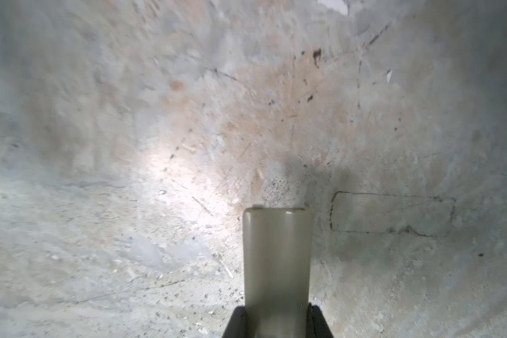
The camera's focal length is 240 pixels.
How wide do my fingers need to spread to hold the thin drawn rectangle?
0.017 metres.
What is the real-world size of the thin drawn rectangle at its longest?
0.054 metres.
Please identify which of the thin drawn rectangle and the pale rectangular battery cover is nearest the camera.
The pale rectangular battery cover.
